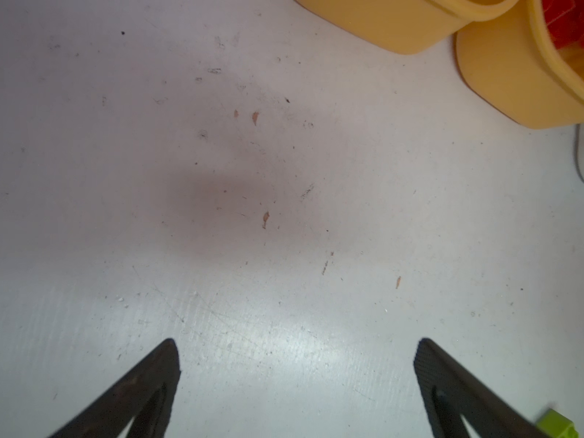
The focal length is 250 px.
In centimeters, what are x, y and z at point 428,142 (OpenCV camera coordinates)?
(11.8, -6.1, 20.7)

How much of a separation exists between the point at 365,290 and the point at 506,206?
0.572ft

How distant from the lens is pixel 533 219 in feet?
0.827

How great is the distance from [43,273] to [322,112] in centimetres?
19.0

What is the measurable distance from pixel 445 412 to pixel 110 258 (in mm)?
171

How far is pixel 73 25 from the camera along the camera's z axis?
13.3 cm

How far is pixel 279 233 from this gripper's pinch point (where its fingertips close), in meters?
0.087

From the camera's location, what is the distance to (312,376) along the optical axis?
7.26 inches

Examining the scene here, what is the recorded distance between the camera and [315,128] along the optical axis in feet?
0.578

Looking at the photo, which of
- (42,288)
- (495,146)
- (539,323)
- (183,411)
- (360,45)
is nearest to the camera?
(42,288)

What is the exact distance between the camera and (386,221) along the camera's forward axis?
198mm

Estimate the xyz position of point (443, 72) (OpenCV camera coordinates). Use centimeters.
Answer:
(13.1, -11.9, 20.7)

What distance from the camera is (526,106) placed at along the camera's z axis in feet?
0.662

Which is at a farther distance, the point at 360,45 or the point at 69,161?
the point at 360,45

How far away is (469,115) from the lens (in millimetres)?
219

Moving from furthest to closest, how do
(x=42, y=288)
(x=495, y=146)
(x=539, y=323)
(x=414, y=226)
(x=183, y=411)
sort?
(x=539, y=323) → (x=495, y=146) → (x=414, y=226) → (x=183, y=411) → (x=42, y=288)

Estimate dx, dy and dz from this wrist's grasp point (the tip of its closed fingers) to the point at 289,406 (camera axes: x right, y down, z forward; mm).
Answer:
(-3, 77, 85)

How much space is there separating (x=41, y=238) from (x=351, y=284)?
193mm

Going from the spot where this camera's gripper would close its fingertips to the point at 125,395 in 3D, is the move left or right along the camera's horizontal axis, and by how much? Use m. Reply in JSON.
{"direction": "left", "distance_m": 0.048}

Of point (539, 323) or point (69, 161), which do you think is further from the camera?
point (539, 323)

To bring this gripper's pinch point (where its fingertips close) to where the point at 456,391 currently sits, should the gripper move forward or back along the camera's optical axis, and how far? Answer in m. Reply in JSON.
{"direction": "back", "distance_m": 0.022}

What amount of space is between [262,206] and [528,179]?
0.278 meters

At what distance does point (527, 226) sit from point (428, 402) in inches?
10.26

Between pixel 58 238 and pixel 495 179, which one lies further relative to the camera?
pixel 495 179

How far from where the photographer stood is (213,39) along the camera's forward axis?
0.503 feet

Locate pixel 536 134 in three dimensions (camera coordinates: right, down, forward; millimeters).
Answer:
(255, -82, 248)

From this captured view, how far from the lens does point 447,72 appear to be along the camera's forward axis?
209 millimetres
